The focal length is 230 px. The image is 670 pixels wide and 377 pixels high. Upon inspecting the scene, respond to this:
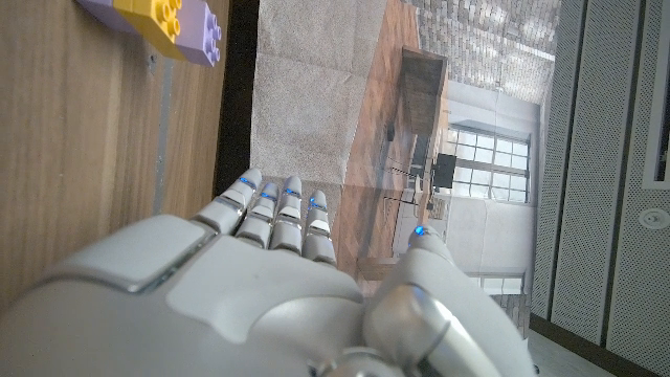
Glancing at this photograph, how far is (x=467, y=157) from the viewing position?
1.933 ft

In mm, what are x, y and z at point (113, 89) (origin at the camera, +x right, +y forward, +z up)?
(-152, 163, 68)

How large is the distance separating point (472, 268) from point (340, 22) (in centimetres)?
63.9

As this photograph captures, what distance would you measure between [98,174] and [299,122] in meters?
0.362

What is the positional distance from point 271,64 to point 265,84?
0.129 ft

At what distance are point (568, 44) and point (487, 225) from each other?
3.857ft

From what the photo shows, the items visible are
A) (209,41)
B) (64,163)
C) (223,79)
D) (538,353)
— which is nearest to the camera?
(64,163)

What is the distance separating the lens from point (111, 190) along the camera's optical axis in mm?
171

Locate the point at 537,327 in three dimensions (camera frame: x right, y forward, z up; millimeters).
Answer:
(1085, 1217, -644)

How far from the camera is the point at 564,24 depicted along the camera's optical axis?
3.786 ft

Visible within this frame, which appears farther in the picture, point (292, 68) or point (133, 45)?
point (292, 68)

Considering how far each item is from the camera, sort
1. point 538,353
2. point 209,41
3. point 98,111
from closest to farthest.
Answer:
point 98,111 < point 209,41 < point 538,353

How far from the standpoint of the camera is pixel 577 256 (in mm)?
1090

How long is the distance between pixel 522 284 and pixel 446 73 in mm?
581

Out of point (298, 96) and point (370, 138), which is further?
point (370, 138)

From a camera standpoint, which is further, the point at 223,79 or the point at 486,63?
the point at 486,63

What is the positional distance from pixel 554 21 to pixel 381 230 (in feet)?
2.344

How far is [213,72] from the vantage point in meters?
0.396

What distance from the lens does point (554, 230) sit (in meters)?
1.181

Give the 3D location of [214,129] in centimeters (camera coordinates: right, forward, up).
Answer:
(-22.0, 43.8, 11.3)

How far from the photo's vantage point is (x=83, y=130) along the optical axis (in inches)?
5.52

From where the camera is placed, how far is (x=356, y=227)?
1.728ft

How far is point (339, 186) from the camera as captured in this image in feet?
1.678
